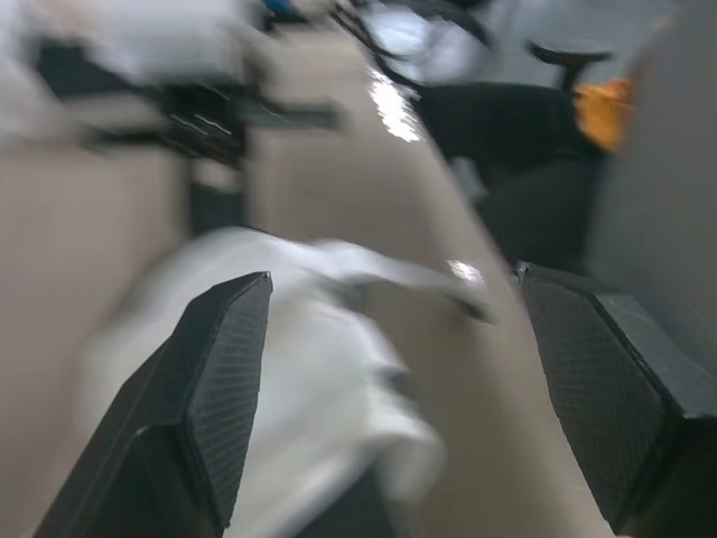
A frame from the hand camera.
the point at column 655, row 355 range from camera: 2.5 inches
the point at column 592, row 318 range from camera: 2.9 inches
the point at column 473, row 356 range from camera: 8.9 inches
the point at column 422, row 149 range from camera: 13.8 inches
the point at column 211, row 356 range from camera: 2.6 inches
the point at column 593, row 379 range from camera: 2.9 inches
